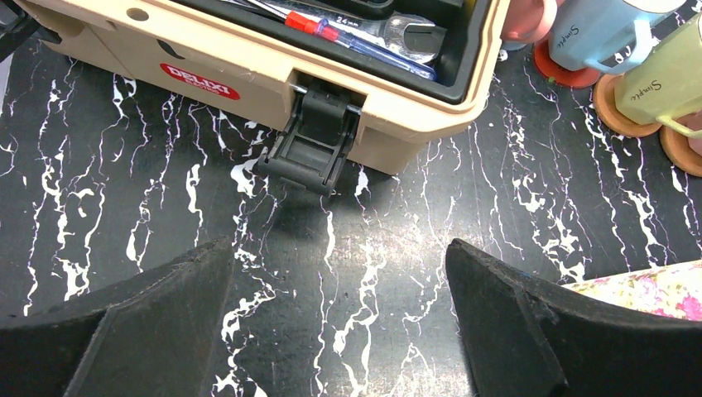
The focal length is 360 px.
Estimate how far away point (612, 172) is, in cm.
41.1
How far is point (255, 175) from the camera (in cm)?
38.1
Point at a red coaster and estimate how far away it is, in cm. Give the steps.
Pixel: (579, 78)
Edges: (534, 52), (590, 85)
Size in the image = sqrt((590 - 534)^2 + (85 - 52)^2) = 65 px
Physical size ≈ 7.9 cm
Depth = focal length * physical size / size in the image = 360 * 7.9 / 65 = 43.8 cm
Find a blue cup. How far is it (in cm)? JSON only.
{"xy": [598, 25], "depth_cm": 35.9}
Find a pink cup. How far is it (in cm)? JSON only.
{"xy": [532, 26], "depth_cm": 36.2}
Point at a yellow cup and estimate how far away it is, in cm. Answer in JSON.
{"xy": [659, 87], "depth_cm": 36.1}
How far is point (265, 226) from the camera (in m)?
0.37
